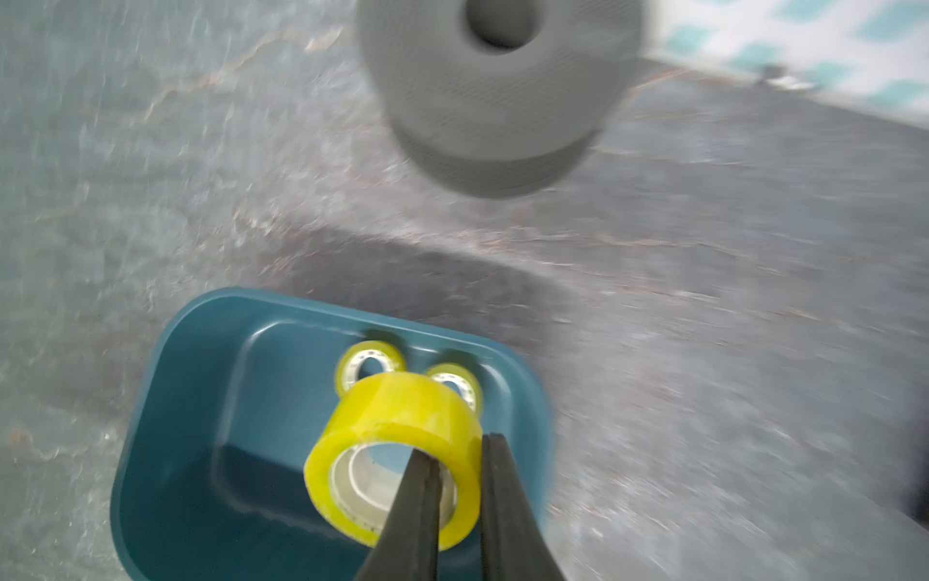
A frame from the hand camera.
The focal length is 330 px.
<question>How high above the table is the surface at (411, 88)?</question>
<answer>Its height is 2.7 inches.</answer>
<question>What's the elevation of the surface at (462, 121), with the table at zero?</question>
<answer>Its height is 2.6 inches.</answer>
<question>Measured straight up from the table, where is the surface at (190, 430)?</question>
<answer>Its height is 1.1 inches.</answer>
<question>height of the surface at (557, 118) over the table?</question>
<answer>It's 2.6 inches up.</answer>
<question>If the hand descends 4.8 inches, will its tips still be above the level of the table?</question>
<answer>yes</answer>
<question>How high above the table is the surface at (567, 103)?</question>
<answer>It's 2.6 inches up.</answer>
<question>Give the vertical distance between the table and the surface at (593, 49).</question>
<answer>Its height is 2.6 inches.</answer>
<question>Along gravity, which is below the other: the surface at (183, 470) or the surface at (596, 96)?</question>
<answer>The surface at (183, 470) is lower.</answer>
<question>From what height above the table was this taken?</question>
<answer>It's 10.3 inches up.</answer>
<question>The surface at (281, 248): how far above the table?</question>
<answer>It's 0.0 inches up.</answer>
